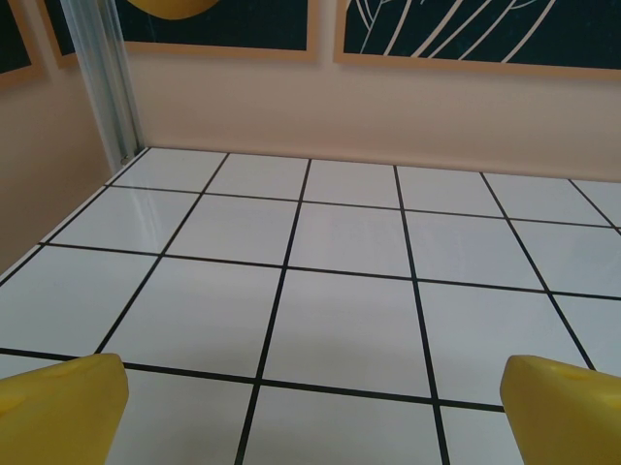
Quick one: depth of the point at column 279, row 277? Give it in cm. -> About 28.9 cm.
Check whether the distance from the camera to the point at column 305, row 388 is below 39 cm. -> yes
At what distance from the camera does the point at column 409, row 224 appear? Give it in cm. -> That's 35.3 cm.
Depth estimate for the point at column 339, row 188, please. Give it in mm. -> That's 404 mm.
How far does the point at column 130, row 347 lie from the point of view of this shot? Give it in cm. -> Roughly 23.4 cm from the viewpoint.
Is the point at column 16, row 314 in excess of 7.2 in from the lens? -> yes
